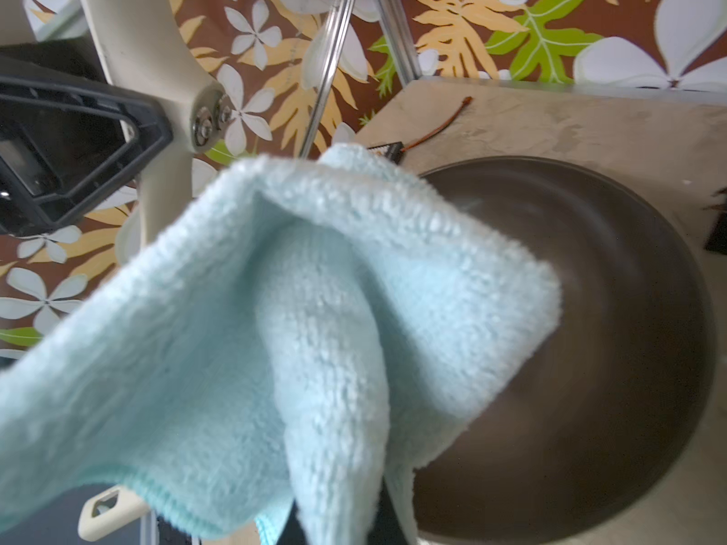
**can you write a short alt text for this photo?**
a light blue fuzzy cloth held up in front of a big dark round pan, with a flowery brown wall behind.

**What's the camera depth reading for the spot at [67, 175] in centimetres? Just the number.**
13

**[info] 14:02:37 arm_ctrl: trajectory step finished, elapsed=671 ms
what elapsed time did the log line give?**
671 ms

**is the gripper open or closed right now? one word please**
closed

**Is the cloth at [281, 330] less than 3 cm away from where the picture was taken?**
no

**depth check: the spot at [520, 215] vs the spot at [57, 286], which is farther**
spot at [57, 286]

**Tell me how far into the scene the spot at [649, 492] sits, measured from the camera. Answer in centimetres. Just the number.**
15

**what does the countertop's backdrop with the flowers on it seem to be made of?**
it looks like printed paper or plastic sheeting with a floral pattern.

